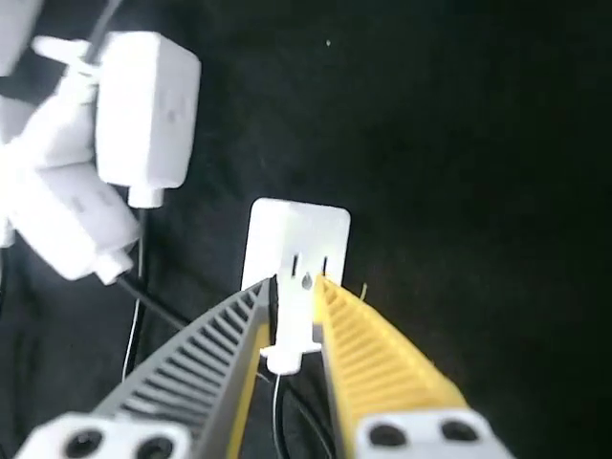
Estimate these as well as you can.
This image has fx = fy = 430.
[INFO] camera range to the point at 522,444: 16.0 cm
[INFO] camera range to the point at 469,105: 15.1 cm
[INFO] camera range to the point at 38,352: 18.5 cm
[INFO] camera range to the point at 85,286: 17.8 cm
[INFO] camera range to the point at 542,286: 15.3 cm
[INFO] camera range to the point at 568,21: 14.4 cm
